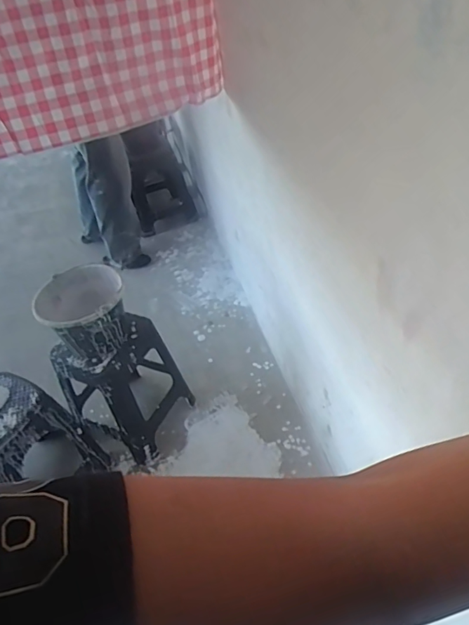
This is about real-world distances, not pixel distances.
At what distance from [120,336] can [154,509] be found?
1309 millimetres

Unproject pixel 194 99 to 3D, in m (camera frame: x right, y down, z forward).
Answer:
(-0.122, -0.658, 1.515)

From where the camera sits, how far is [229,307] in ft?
7.411

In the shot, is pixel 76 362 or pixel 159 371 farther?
pixel 159 371

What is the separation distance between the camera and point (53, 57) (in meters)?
1.271

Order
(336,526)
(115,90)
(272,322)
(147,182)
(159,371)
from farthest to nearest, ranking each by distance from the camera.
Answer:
(147,182) > (272,322) > (159,371) > (115,90) > (336,526)

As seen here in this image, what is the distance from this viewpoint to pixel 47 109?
1299mm

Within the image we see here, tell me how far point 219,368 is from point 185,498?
182.8 cm

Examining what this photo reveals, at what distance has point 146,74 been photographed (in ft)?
4.447

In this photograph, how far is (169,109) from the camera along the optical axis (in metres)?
1.468

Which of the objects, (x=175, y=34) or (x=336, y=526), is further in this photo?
(x=175, y=34)

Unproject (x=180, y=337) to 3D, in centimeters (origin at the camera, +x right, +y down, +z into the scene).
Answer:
(-24.3, 11.3, 222.6)

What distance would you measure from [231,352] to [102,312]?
2.551 ft

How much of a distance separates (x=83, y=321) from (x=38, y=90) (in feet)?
2.049

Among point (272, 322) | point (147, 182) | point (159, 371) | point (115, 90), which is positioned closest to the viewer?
point (115, 90)

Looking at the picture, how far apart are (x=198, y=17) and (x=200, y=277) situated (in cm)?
135.1

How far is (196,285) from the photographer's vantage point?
2.436 m

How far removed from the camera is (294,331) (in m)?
2.113

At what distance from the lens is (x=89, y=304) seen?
65.12 inches

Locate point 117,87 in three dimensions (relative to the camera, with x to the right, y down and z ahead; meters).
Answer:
(-0.326, -0.627, 1.368)

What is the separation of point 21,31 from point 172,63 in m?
0.383

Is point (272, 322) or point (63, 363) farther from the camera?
point (272, 322)

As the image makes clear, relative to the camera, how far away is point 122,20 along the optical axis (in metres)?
1.244
